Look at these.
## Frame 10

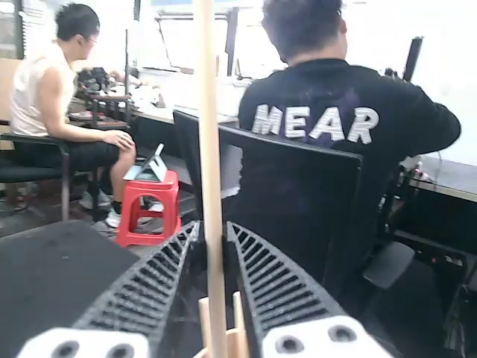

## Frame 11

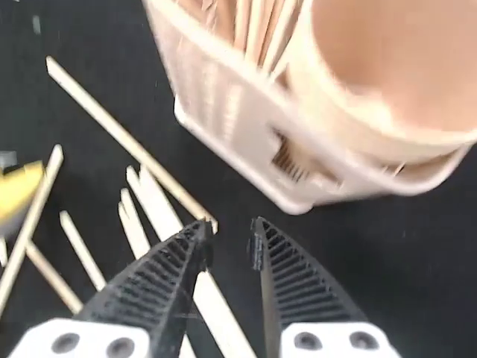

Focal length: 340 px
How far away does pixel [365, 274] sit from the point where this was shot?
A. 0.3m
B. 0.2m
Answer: A. 0.3m
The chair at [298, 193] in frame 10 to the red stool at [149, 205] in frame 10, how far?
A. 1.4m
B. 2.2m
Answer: A. 1.4m
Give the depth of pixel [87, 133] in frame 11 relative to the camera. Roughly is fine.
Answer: 0.3m
